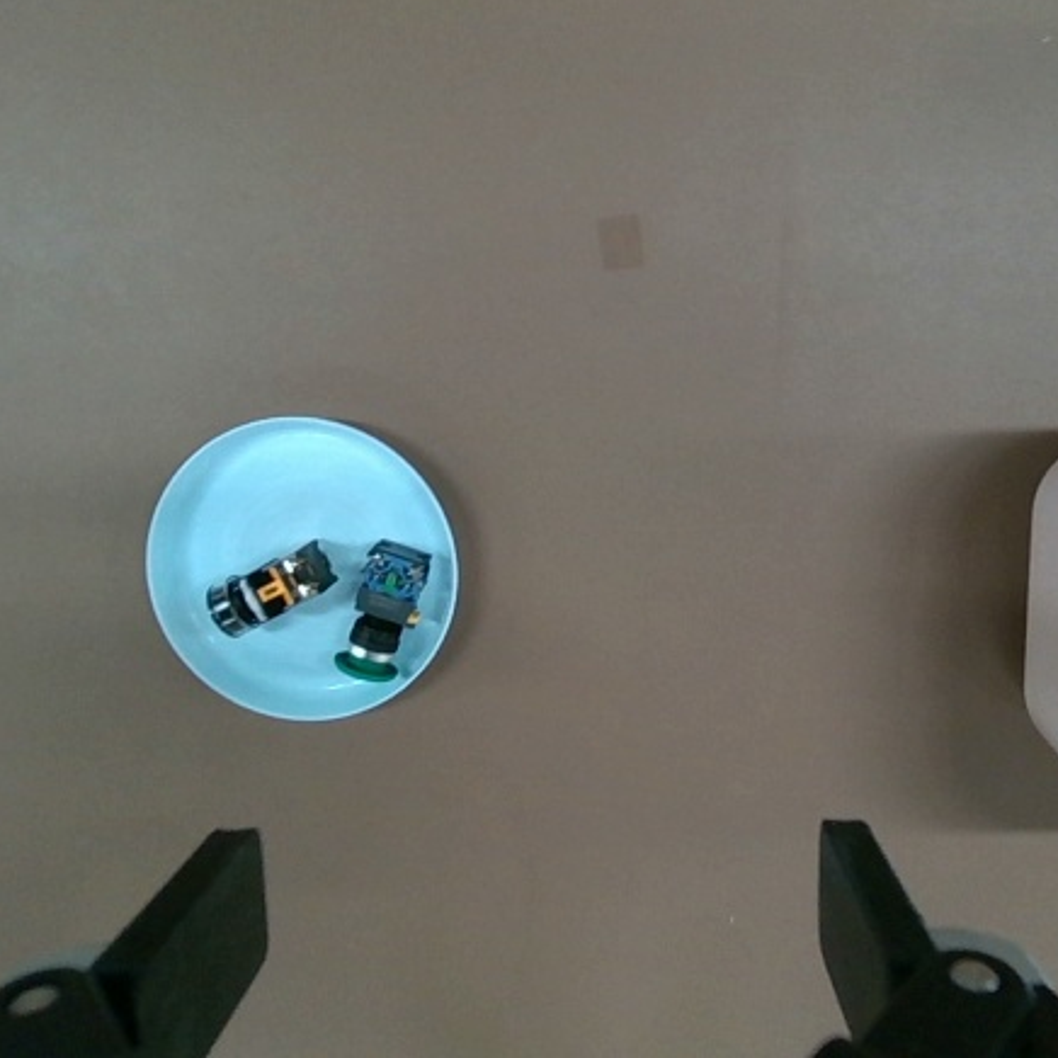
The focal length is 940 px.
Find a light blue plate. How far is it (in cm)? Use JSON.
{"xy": [272, 486], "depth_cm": 56.2}
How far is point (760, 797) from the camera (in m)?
0.591
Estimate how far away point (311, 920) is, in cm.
60.8
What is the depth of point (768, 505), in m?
0.562
